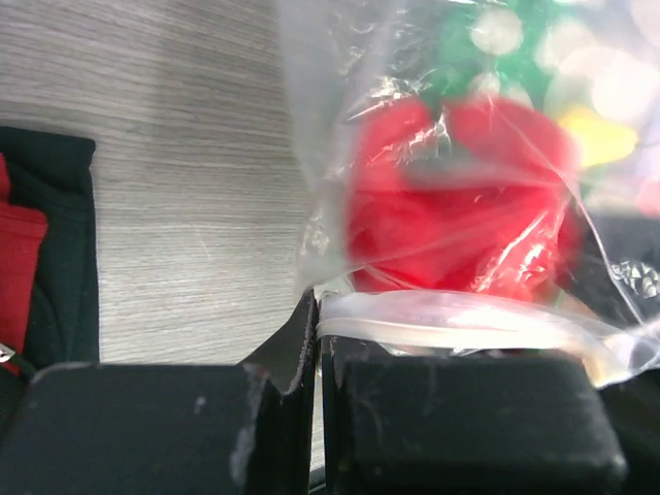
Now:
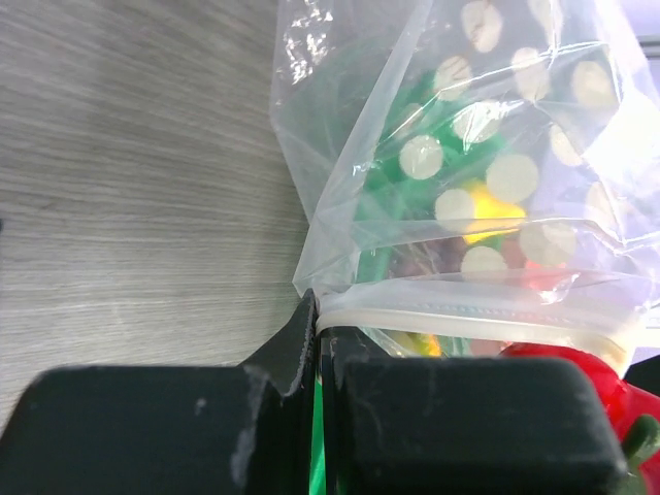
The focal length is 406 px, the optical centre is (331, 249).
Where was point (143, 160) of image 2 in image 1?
[214, 85]
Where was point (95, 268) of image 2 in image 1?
[177, 191]
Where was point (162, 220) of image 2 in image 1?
[235, 146]
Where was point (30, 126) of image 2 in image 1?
[112, 52]
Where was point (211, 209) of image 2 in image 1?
[282, 136]
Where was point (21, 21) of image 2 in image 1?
out of view
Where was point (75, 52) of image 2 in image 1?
out of view
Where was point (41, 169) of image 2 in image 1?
[124, 94]
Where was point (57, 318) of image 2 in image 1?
[148, 236]
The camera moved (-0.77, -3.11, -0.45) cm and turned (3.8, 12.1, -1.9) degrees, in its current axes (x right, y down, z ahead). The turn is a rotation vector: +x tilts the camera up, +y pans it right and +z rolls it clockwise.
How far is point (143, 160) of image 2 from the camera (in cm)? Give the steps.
Match in image 1: (214, 85)
Lens distortion: small
With the camera's turn undone = (214, 85) rotated by (-3.8, -12.1, 1.9) degrees = (124, 98)
Shift in y = 98 − 160 = -62 px
Pixels from centre = 98 − 249 = -151 px
Depth = (focal length × move down − pixels from centre × move ahead) ÷ shift = (406 × (-3.11) − (-151) × (-0.45)) ÷ (-62) = (-1262.66 − 67.95) ÷ (-62) = -1330.61 ÷ (-62) = 21.5 cm
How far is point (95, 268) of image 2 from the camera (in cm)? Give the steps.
Match in image 1: (177, 191)
Lens distortion: small
With the camera's turn undone = (177, 191) rotated by (-3.8, -12.1, 1.9) degrees = (72, 206)
Shift in y = 206 − 268 = -62 px
Pixels from centre = 206 − 249 = -43 px
Depth = (focal length × move down − pixels from centre × move ahead) ÷ shift = (406 × (-3.11) − (-43) × (-0.45)) ÷ (-62) = (-1262.66 − 19.35) ÷ (-62) = -1282.01 ÷ (-62) = 20.7 cm
